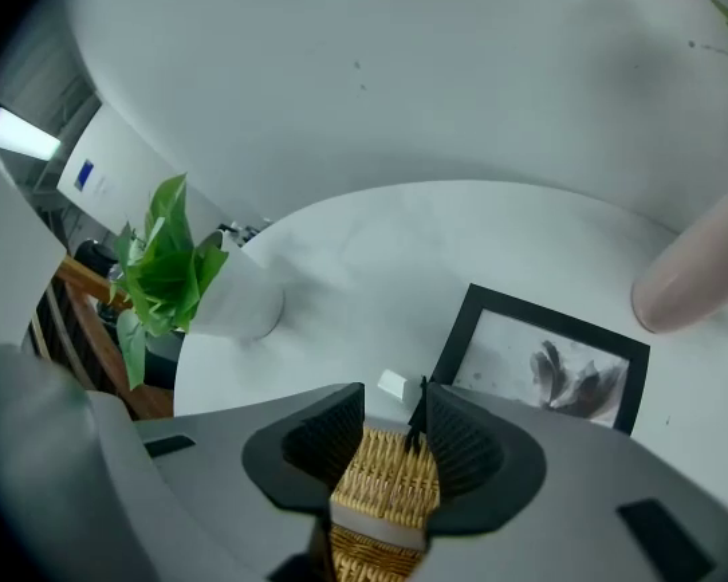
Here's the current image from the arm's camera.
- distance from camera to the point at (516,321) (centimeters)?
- about 12.3 centimeters
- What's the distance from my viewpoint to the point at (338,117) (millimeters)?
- about 239 millimeters
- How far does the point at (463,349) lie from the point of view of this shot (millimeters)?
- about 133 millimeters
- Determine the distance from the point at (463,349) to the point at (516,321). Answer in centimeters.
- about 4.6 centimeters
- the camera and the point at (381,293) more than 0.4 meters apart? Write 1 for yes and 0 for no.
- 0
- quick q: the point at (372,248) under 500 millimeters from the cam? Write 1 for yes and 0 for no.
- 1
